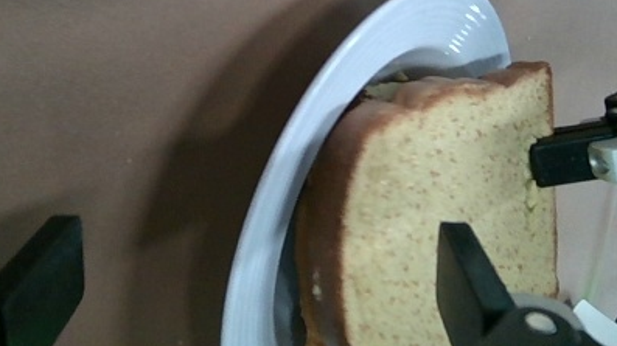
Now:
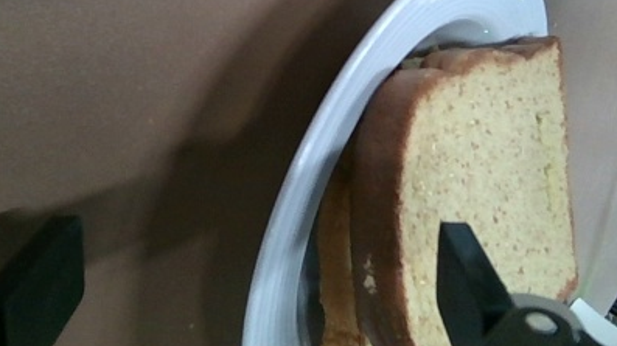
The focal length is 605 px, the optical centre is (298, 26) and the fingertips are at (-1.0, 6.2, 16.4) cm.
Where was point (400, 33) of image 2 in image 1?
[357, 63]
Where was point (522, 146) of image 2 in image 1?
[495, 171]
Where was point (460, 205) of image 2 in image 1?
[414, 228]
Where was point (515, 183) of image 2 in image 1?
[483, 206]
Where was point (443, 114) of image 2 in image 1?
[399, 146]
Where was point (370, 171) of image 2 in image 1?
[321, 196]
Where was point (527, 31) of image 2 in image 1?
[495, 53]
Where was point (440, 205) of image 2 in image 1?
[389, 228]
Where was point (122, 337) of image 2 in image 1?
[116, 334]
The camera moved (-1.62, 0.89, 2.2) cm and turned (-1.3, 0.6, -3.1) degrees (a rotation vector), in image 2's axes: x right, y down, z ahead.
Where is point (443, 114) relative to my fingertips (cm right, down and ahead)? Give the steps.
In image 1: (399, 146)
Lens distortion: small
With the camera's turn undone = (399, 146) rotated by (1.3, -0.6, 3.1) degrees = (386, 137)
Shift in x = 386 - 443 = -57 px
Pixels from centre = 386 - 298 = 88 px
Depth = (focal length * move right - pixels from centre * move ahead) / shift = (605 * (-1.62) - 88 * 2.2) / (-57) = (-980.1 - 193.6) / (-57) = -1173.7 / (-57) = 20.6 cm
Right of the camera = (x - centre x) * depth / focal length = (443 - 298) * 20.6 / 605 = 4.9 cm
Down from the camera = (y - centre y) * depth / focal length = (114 - 26) * 20.6 / 605 = 3.0 cm
Offset = (right, down, depth) - fingertips = (4.9, 3.0, 20.6) - (-1.0, 6.2, 16.4) = (5.9, -3.2, 4.2) cm
Between the fingers? no
